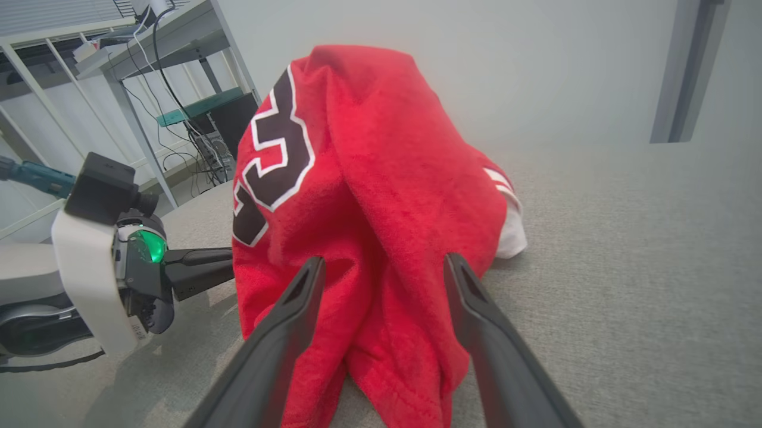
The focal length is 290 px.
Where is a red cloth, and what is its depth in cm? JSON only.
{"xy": [395, 203], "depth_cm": 11.4}
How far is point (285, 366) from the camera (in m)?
0.070
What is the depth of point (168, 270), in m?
0.216
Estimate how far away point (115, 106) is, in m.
2.011
